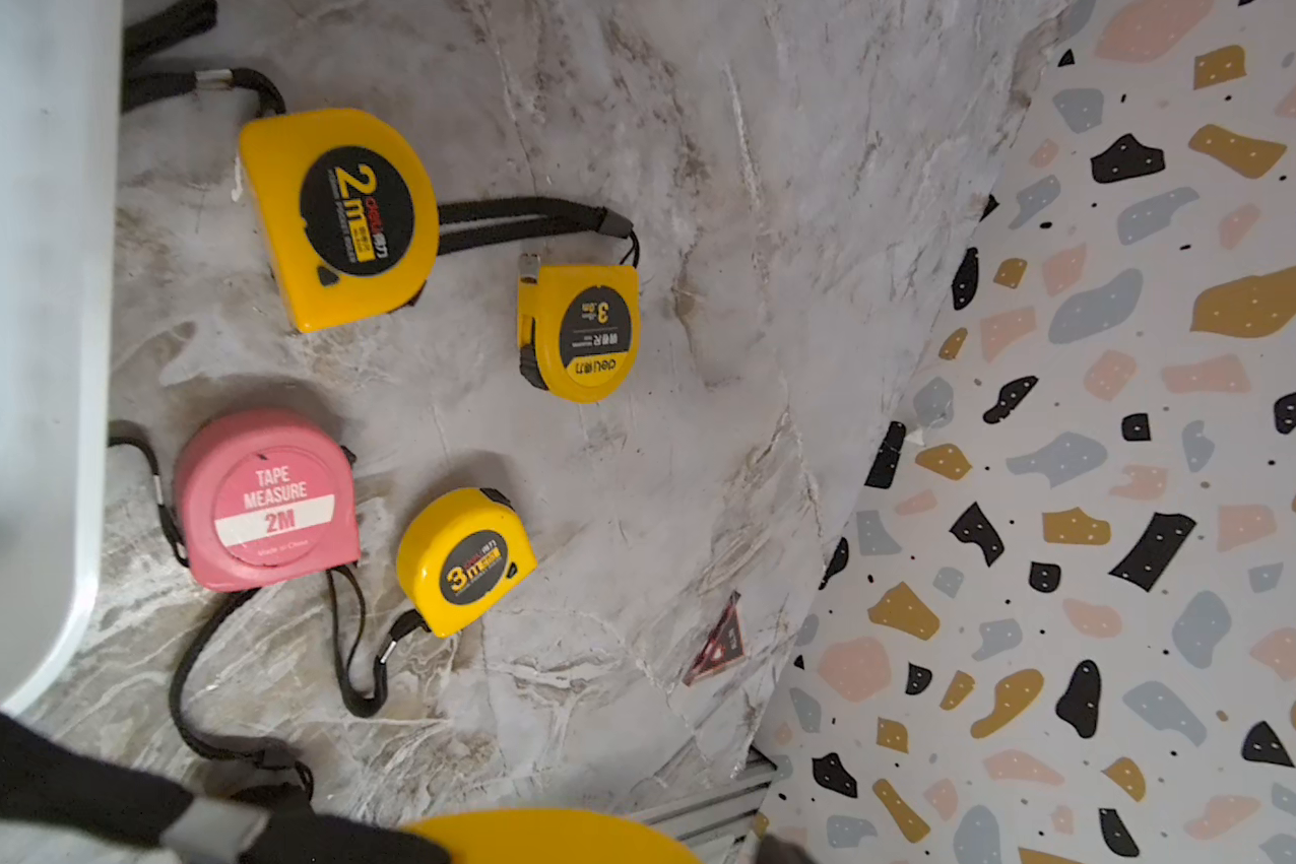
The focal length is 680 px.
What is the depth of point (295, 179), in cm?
20.1
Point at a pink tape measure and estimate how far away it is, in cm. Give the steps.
Pixel: (265, 491)
Edge pixels: (246, 411), (283, 579)
Size in the image = √((283 - 246)² + (579 - 411)²) = 172 px
Physical size ≈ 5.9 cm
Depth = focal length · physical size / size in the image = 680 · 5.9 / 172 = 23.3 cm
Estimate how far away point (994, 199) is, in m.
0.545
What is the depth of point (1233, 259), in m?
0.445
